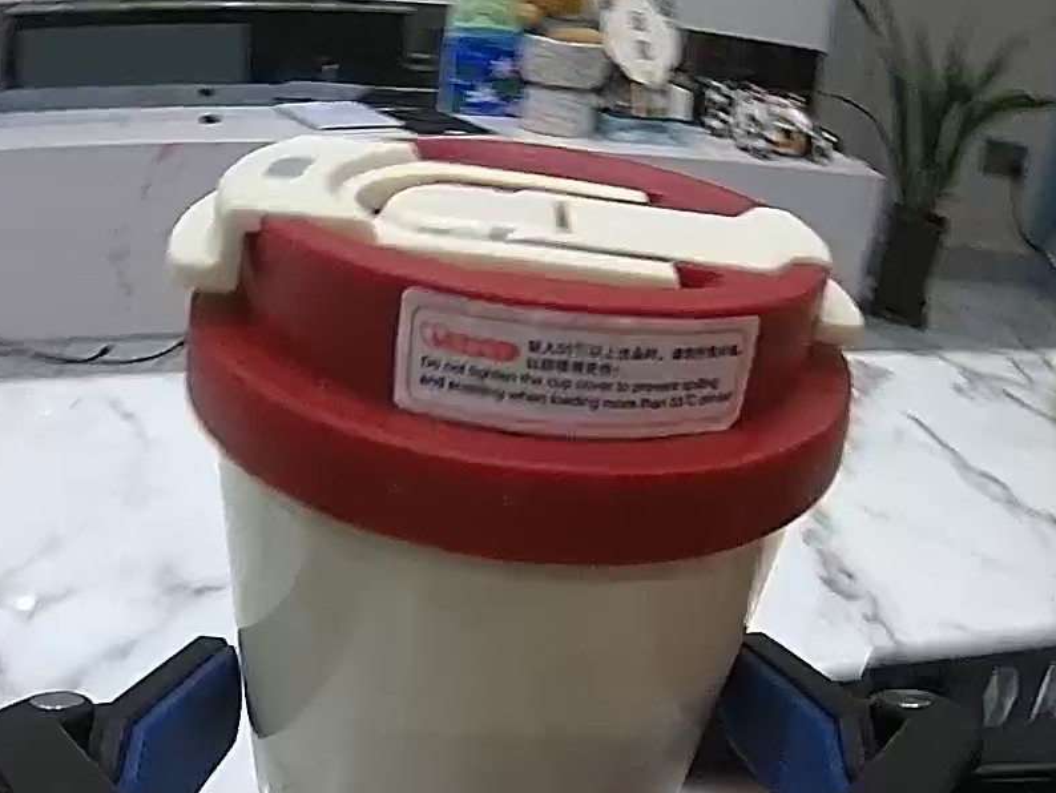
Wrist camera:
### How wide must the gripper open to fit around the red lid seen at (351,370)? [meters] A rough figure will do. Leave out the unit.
0.03

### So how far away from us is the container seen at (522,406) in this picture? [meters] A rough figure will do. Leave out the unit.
0.09

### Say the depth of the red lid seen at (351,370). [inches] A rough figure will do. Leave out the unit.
4

